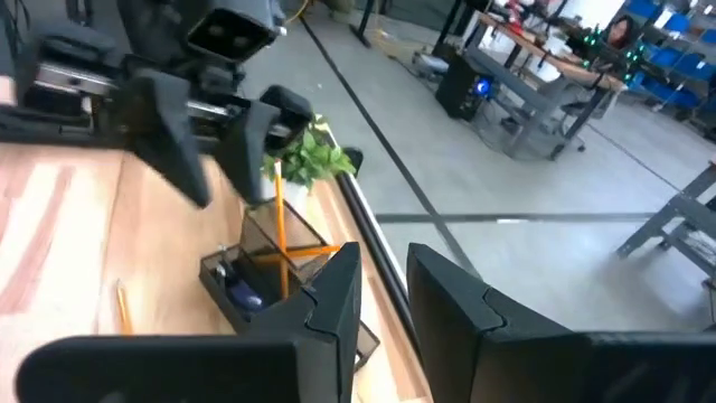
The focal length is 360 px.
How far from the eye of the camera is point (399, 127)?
2958 mm

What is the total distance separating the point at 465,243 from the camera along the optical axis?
205.2 centimetres

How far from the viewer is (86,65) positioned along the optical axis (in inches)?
7.96

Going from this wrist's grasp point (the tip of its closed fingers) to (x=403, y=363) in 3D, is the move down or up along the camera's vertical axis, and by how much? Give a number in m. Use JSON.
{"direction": "down", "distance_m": 0.185}

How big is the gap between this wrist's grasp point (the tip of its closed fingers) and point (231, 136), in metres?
0.20

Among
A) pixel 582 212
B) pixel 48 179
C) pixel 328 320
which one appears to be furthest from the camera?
pixel 582 212

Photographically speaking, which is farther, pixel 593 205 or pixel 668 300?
pixel 593 205

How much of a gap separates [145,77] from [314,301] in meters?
0.20

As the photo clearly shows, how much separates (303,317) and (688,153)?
645.7cm

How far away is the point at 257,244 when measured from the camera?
17.14 inches

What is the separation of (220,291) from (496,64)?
342.4cm

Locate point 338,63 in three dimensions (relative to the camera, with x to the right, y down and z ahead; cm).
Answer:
(-18.0, -136.3, 368.2)

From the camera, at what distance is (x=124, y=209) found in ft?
1.61

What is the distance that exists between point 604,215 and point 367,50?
296.8 cm

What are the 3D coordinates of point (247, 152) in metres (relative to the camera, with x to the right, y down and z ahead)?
(-0.076, -0.032, 0.257)

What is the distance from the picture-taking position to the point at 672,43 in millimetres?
5305

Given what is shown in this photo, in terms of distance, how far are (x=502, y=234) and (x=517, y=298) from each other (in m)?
0.50

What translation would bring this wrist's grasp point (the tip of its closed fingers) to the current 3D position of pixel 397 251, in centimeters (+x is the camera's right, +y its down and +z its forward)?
(19.8, 24.7, 172.7)

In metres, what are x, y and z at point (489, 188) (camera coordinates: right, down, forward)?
(0.958, -0.070, 2.620)

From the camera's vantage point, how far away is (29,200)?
0.45 metres

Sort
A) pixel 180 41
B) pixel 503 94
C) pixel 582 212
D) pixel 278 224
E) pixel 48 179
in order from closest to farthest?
pixel 180 41 → pixel 278 224 → pixel 48 179 → pixel 582 212 → pixel 503 94

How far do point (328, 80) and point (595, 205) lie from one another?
247.7cm

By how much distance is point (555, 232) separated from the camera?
7.949 ft

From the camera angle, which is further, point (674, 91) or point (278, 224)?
point (674, 91)

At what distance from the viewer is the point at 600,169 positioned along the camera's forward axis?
3.56m

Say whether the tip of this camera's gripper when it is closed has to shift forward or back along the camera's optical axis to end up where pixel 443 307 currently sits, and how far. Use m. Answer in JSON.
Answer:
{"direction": "back", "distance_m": 0.032}

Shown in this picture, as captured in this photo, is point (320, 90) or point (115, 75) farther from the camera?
point (320, 90)
